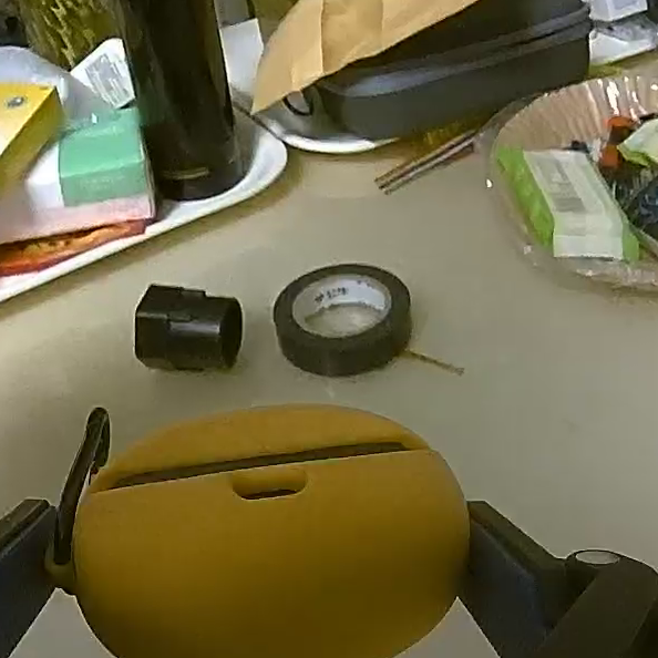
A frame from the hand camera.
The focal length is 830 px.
(1) how far and which way, in camera directions (left/right, up/down, forward/back), is the black tape roll at (341, 319) from the black cylinder at (188, 330)?
(1) right: 79 mm, up: 5 mm, forward: 34 mm
(2) left: 79 mm, up: 5 mm, forward: 34 mm
Solution: (1) right: 79 mm, up: 5 mm, forward: 34 mm
(2) Is the black cylinder narrow enough for the fingers, given they open to 30 mm?
(1) No
(2) Yes
Solution: (1) No
(3) Is the black tape roll narrower than a width of 37 mm?
(1) No
(2) Yes
Solution: (1) No
